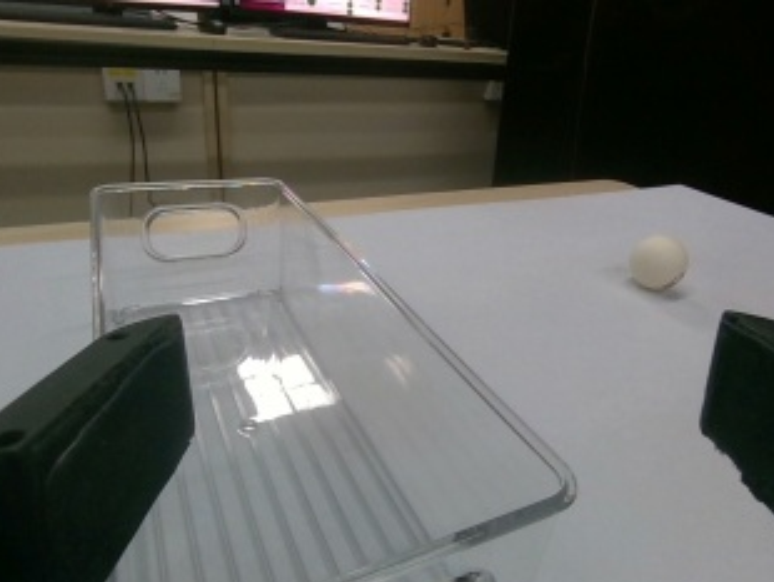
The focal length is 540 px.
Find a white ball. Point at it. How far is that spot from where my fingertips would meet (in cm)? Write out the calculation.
Where the fingertips would meet: at (438, 335), depth ~ 11.4 cm
White ball: at (657, 256), depth ~ 38.1 cm
Forward = object depth - fingertip depth = 38.1 - 11.4 = 26.7 cm
Right of the fingertips ~ 17.8 cm
Down from the fingertips ~ -3.9 cm
Straight-line distance = sqrt(forward**2 + right**2 + down**2) = sqrt(26.7**2 + 17.8**2 + (-3.9)**2) = 32.3 cm
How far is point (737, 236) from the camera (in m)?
0.522
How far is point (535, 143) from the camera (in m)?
1.433
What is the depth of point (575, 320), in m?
0.352
